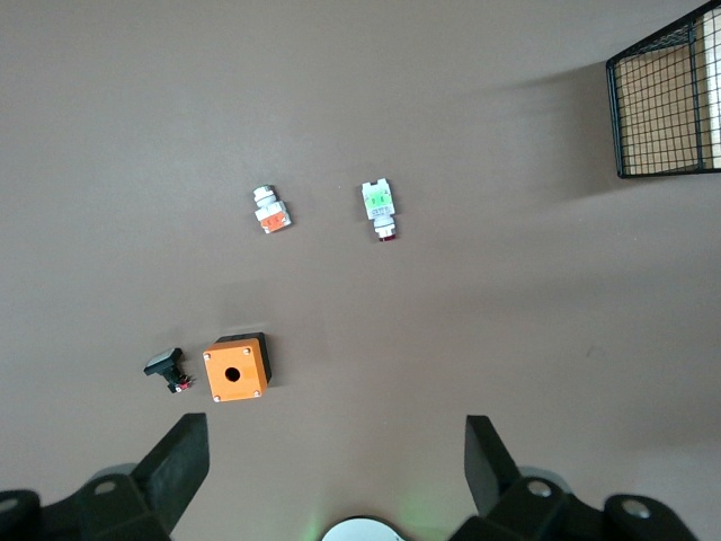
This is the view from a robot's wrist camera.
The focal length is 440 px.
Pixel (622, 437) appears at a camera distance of 68.1 cm.
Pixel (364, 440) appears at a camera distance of 69.7 cm.
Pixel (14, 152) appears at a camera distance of 62.5 cm.
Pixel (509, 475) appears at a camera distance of 11.5 cm.
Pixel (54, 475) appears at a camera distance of 72.8 cm.
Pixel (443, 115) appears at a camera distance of 59.7 cm.
